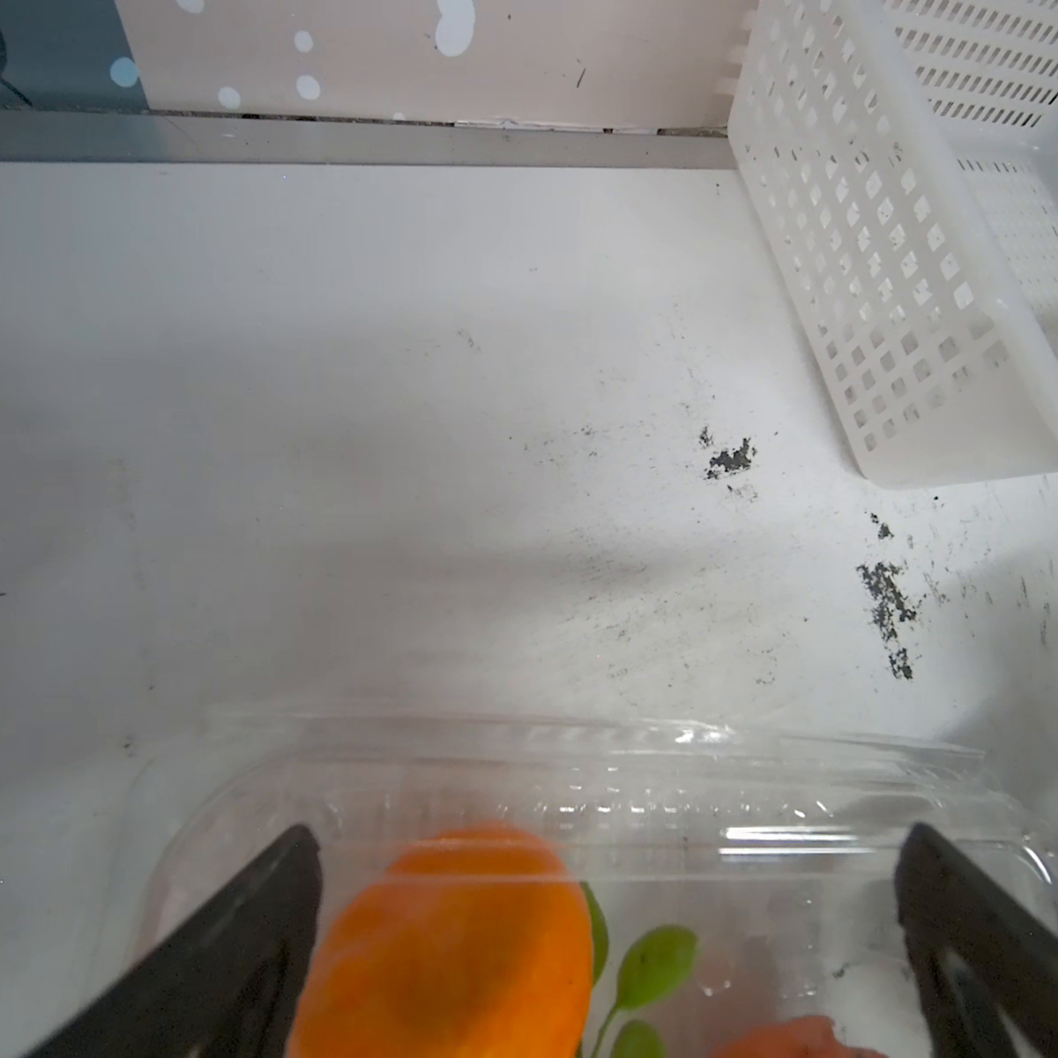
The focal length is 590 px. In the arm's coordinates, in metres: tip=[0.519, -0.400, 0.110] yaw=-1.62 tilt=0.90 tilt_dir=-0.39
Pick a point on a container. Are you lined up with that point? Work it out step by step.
Container: at (723, 831)
Spot straight below the gripper: (484, 810)
Gap right in the picture: about 0.081 m
Gap up in the picture: about -0.008 m
Picture right, in the arm's axes = (cos(yaw), sin(yaw)) = (cos(-1.62), sin(-1.62)) = (-0.049, -0.999)
Picture up, in the arm's axes = (-sin(yaw), cos(yaw)) = (0.999, -0.049)
Move = gap right * picture right + gap up * picture up = 0.081 * (-0.049, -0.999) + (-0.008) * (0.999, -0.049) = (-0.012, -0.081) m
Target = tip + move = (0.519, -0.400) + (-0.012, -0.081) = (0.507, -0.481) m
Distance to move = sqrt((-0.012)^2 + (-0.081)^2) = 0.082 m
Lined up (within 0.02 m)? 0.082 >= 0.02, so no
